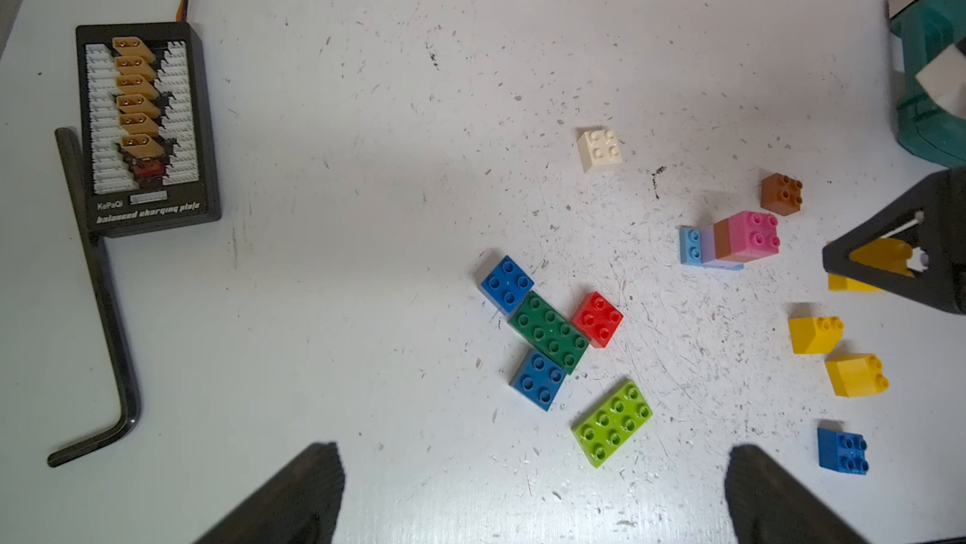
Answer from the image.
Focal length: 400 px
<question>Figure out if the end effector must move up or down in its own image frame to point at the black charging board @ column 143, row 129. Tell me briefly.</question>
<answer>Up, toward the black charging board @ column 143, row 129.</answer>
<question>Is the gripper to the left of the hex key @ column 109, row 317 in the image?</question>
<answer>nope</answer>
<question>Is the black charging board @ column 143, row 129 positioned to the left or right of the gripper in this frame? Tell me briefly.</question>
<answer>Easy: left.</answer>
<question>Can you tell how far the black charging board @ column 143, row 129 is from the camera? Tell me briefly.</question>
<answer>About 275 millimetres from the camera.</answer>
